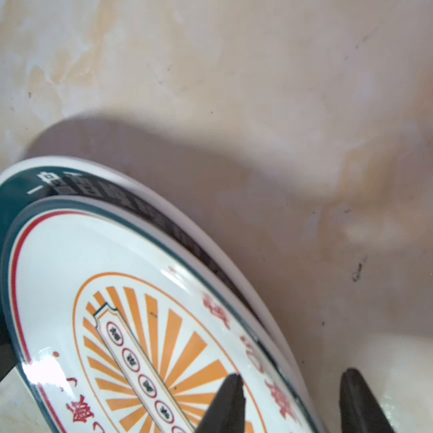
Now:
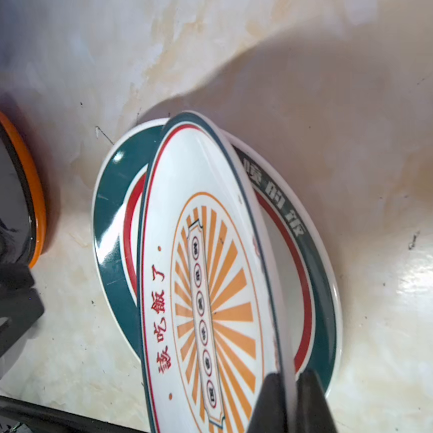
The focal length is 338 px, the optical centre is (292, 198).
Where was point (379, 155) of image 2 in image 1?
[308, 152]
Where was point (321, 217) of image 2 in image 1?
[239, 236]
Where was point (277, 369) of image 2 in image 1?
on the gripper
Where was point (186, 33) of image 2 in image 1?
out of view
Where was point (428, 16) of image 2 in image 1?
out of view
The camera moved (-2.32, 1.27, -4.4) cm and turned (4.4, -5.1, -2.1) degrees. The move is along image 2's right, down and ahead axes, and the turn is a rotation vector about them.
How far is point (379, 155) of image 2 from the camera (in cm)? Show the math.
Match in image 1: (308, 152)
Lens distortion: small
Without the rotation = (308, 152) rotated by (-4.4, 5.1, 2.1) degrees = (339, 179)
Shift in x = 339 − 379 = -40 px
Pixels from centre = 339 − 292 = 47 px
Depth = (focal length × move right − pixels from centre × move ahead) ÷ shift = (338 × (-2.32) − 47 × (-4.4)) ÷ (-40) = (-784.16 − (-206.8)) ÷ (-40) = -577.36 ÷ (-40) = 14.4 cm
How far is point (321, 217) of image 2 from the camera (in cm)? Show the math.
Match in image 1: (239, 236)
Lens distortion: small
Without the rotation = (239, 236) rotated by (-4.4, 5.1, 2.1) degrees = (267, 261)
Shift in x = 267 − 321 = -54 px
Pixels from centre = 267 − 292 = -25 px
Depth = (focal length × move right − pixels from centre × move ahead) ÷ shift = (338 × (-2.32) − (-25) × (-4.4)) ÷ (-54) = (-784.16 − 110) ÷ (-54) = -894.16 ÷ (-54) = 16.6 cm
